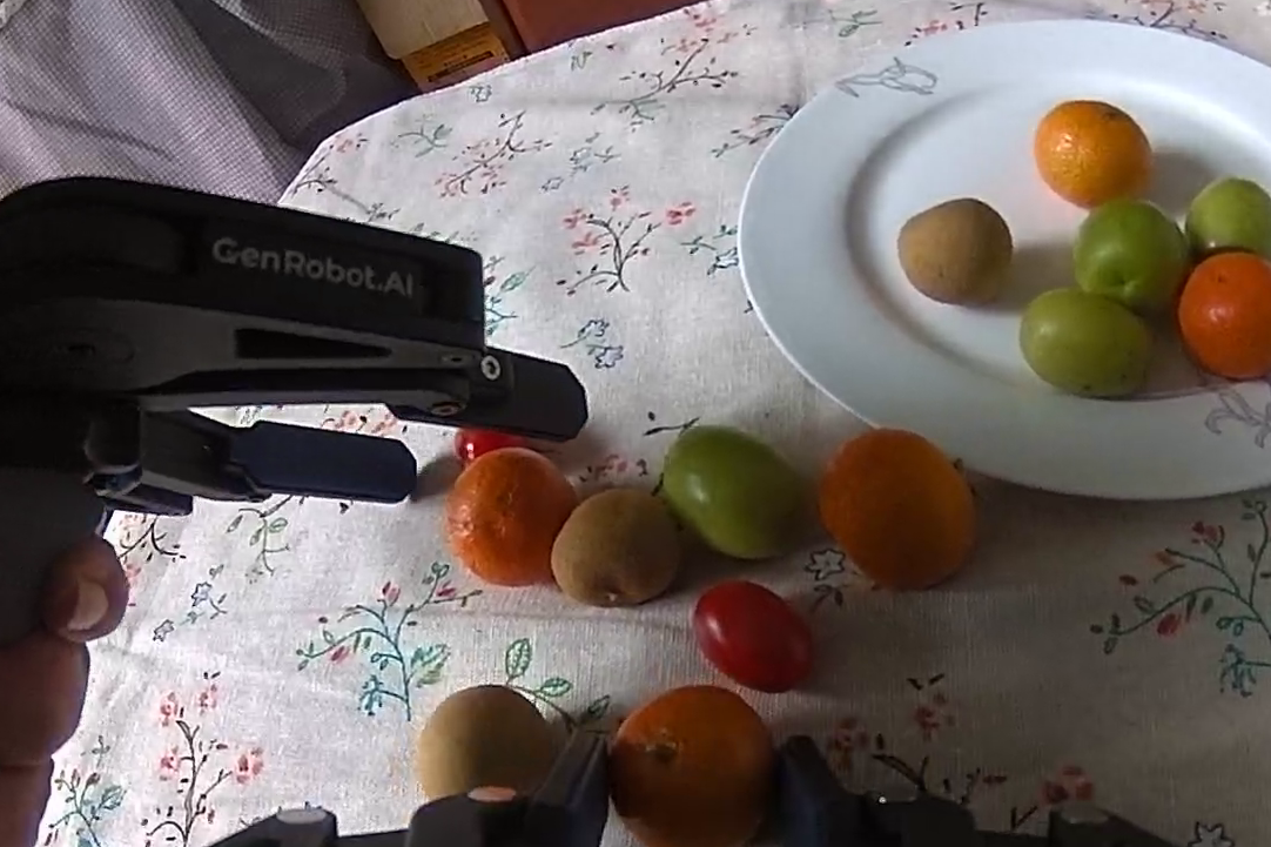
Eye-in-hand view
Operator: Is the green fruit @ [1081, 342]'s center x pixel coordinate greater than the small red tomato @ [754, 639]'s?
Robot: yes
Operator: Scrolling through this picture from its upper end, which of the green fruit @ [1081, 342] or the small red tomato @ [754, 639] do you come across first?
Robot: the green fruit
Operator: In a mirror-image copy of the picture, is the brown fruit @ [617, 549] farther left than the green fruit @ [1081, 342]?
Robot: no
